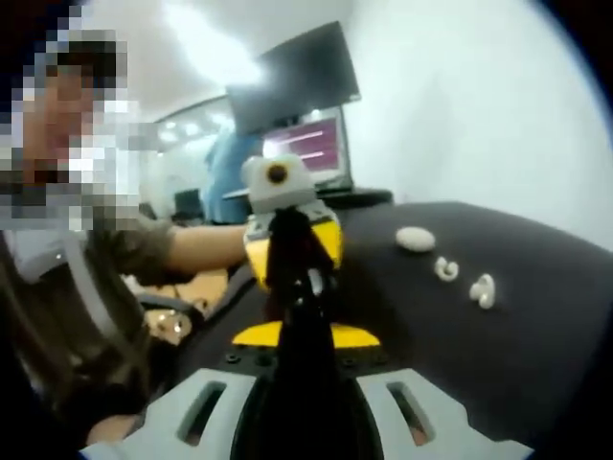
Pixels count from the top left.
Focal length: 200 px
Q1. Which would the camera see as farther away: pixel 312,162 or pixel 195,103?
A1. pixel 195,103

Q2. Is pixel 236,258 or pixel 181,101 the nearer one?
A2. pixel 236,258

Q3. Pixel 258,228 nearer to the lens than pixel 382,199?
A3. yep

